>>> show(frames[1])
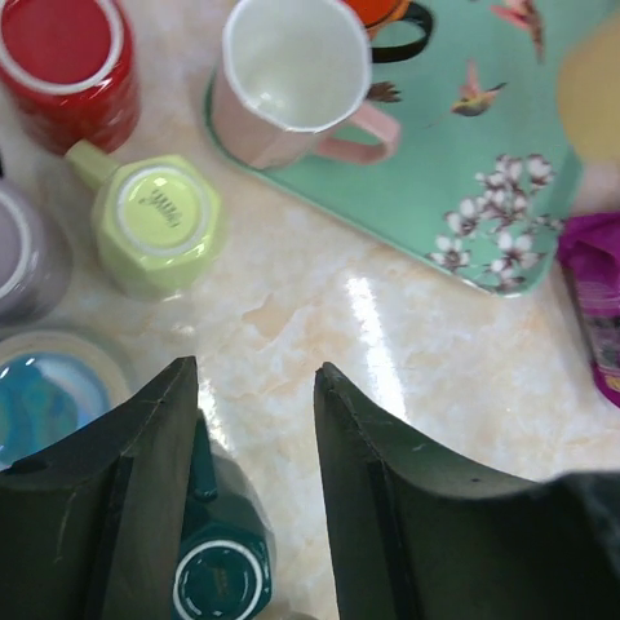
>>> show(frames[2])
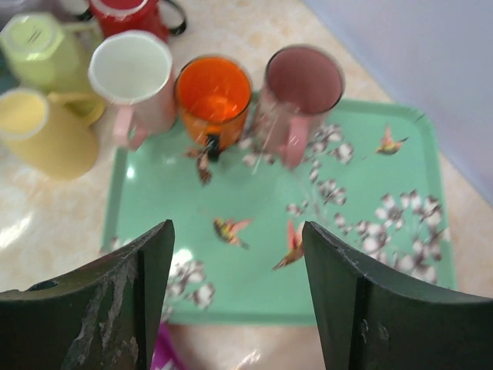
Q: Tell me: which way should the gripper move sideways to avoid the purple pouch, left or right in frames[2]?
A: right
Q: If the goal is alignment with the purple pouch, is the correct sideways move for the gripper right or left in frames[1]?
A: right
